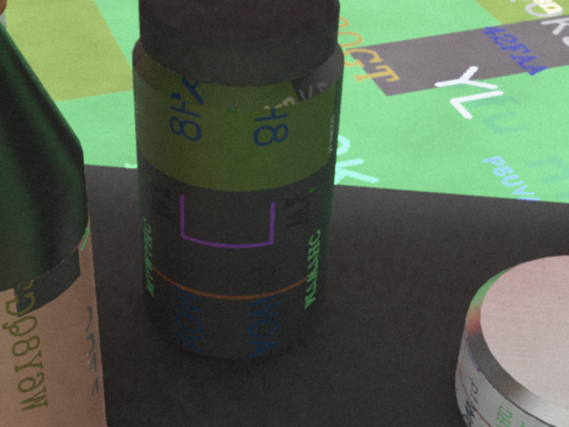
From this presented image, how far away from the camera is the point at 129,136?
0.524 meters

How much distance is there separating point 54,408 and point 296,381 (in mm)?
115

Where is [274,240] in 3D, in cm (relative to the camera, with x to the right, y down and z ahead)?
(-0.3, 0.8, 34.8)

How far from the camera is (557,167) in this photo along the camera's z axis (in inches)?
20.39

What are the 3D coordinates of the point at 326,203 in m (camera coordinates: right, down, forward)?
(0.014, -0.003, 0.360)

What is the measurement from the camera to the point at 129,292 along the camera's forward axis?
1.345 feet

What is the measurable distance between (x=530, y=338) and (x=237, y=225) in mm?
99

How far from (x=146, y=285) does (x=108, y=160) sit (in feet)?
0.457

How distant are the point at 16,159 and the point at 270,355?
0.167 m

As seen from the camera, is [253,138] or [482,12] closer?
[253,138]

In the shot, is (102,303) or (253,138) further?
(102,303)

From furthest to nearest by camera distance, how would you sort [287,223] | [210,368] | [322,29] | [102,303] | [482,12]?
[482,12], [102,303], [210,368], [287,223], [322,29]

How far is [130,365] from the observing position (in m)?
0.380

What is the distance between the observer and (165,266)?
363 mm

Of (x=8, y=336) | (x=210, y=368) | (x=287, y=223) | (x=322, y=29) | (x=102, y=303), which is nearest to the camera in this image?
(x=8, y=336)

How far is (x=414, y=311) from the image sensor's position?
408 millimetres

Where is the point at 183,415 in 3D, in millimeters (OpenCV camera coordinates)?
(-33, 66, 362)

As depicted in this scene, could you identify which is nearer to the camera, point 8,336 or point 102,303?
point 8,336

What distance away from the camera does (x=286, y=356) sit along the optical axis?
0.387 metres

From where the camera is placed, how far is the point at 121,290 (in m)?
0.411

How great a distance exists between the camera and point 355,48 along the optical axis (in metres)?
0.603

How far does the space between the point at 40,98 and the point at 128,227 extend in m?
0.194

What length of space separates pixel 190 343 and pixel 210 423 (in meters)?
0.030
